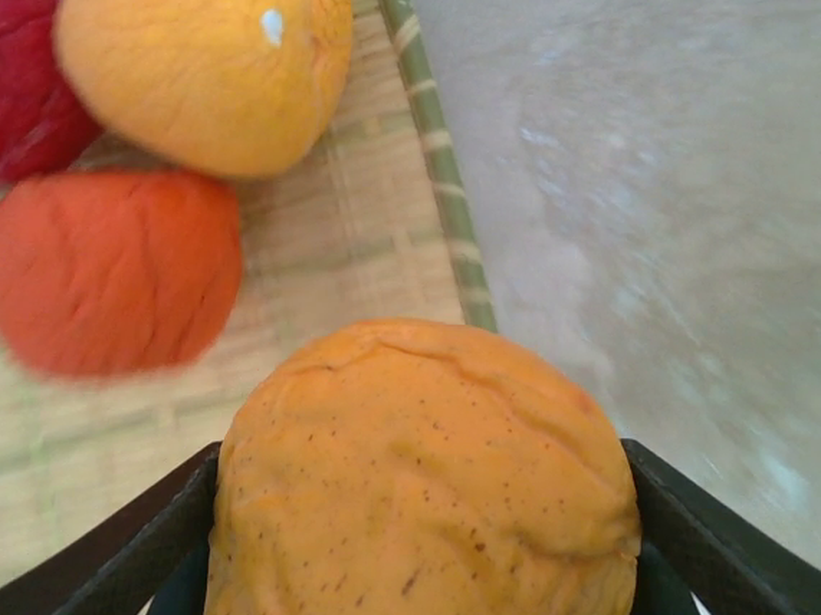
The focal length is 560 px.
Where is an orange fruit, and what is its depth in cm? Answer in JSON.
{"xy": [204, 45], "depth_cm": 10.8}
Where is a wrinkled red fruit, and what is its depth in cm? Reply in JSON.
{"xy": [25, 127], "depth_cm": 12.6}
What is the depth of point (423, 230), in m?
0.167
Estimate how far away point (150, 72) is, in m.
0.111
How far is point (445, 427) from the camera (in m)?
0.073
